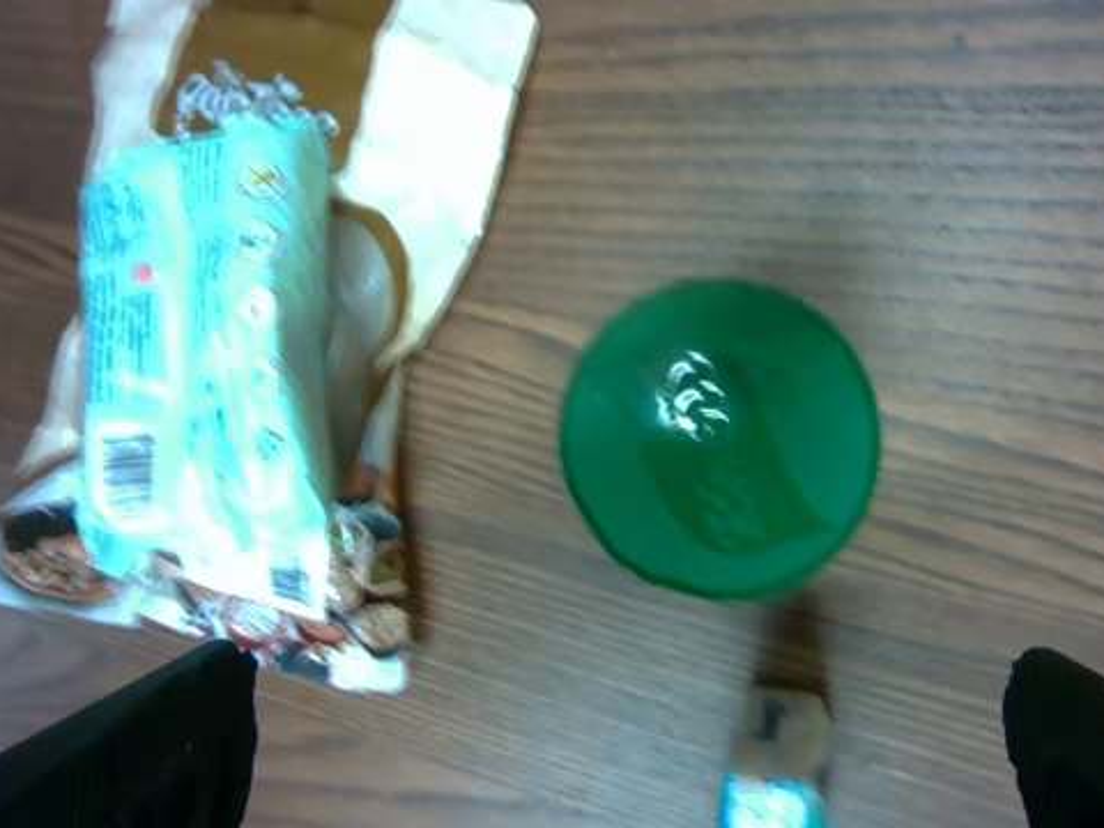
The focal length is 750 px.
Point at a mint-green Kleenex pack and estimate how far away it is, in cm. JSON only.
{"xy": [208, 456], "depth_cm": 19.6}
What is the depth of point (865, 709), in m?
0.232
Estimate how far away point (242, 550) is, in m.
0.205
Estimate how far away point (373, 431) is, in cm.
23.6
